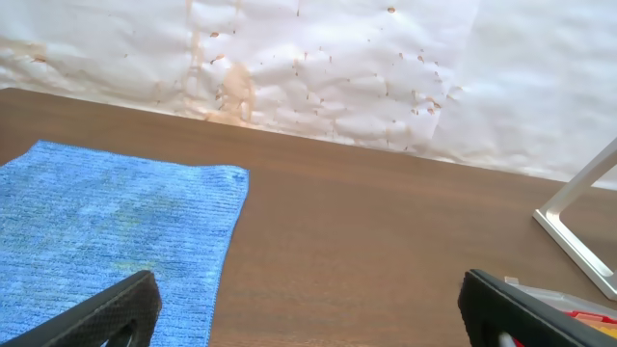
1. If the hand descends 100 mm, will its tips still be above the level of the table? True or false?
true
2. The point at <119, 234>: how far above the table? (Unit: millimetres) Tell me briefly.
Relative to the table, the height of the point at <119, 234> is 0 mm.
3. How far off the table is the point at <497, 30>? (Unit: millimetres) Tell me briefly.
The point at <497, 30> is 252 mm above the table.
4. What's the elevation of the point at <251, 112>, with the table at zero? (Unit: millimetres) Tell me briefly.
Relative to the table, the height of the point at <251, 112> is 30 mm.
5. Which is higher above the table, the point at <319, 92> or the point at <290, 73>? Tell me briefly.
Of the point at <319, 92> and the point at <290, 73>, the point at <290, 73> is higher.
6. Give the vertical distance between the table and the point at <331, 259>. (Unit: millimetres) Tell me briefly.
Measured up from the table, the point at <331, 259> is at 0 mm.
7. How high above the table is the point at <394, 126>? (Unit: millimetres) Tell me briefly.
Relative to the table, the height of the point at <394, 126> is 52 mm.
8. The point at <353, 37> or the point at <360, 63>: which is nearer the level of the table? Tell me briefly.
The one that's lower is the point at <360, 63>.
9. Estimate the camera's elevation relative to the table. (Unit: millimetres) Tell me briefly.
The camera is 248 mm above the table.
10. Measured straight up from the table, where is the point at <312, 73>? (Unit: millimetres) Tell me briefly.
The point at <312, 73> is 123 mm above the table.
